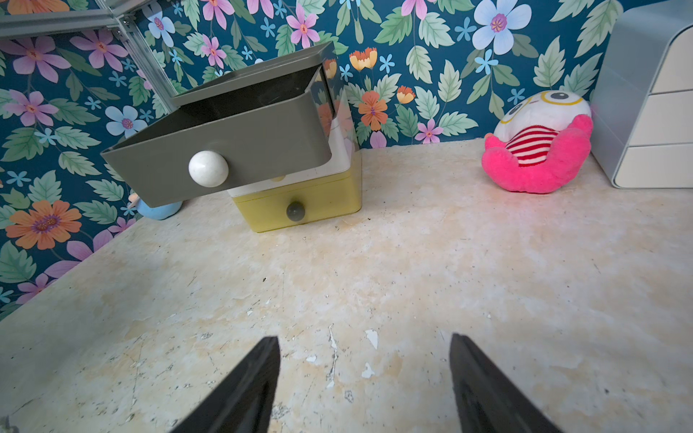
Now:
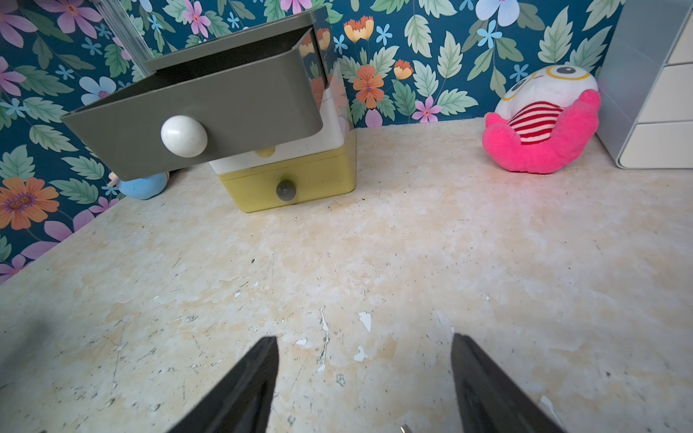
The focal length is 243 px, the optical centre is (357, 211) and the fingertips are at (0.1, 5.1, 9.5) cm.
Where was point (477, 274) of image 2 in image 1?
[479, 293]
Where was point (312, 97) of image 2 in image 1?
[322, 131]
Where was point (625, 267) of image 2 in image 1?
[622, 285]
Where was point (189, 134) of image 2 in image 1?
[213, 167]
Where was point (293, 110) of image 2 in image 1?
[304, 144]
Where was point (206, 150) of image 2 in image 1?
[227, 180]
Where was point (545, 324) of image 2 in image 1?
[545, 342]
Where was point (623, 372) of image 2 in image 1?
[621, 389]
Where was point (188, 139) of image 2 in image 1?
[212, 171]
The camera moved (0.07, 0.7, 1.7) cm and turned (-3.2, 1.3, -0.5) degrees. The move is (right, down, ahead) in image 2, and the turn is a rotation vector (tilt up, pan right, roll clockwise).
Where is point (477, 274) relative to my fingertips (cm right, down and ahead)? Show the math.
In image 1: (479, 293)
Lens distortion: small
With the camera's turn undone = (479, 293) rotated by (3.2, -1.3, 0.5) degrees = (470, 278)
Parallax in x = 470 - 477 = -7 px, too small to triangulate
Depth: about 24.0 cm
Right of the camera: about 11.8 cm
Down from the camera: about 5.9 cm
From the fingertips = (right, down, depth) - fingertips = (11.8, 5.9, 24.0) - (0.1, 5.1, 9.5) = (11.7, 0.8, 14.5) cm
Is that point where the fingertips would close? no
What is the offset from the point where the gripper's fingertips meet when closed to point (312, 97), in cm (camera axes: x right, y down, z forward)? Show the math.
In image 1: (322, 131)
Lens distortion: small, but non-square pixels can throw off triangulation
Depth: about 19.4 cm
Right of the camera: about -3.6 cm
Down from the camera: about -8.5 cm
From the fingertips = (right, down, depth) - fingertips = (-3.6, -8.5, 19.4) - (0.1, 5.1, 9.5) = (-3.7, -13.6, 9.9) cm
Is that point where the fingertips would close? no
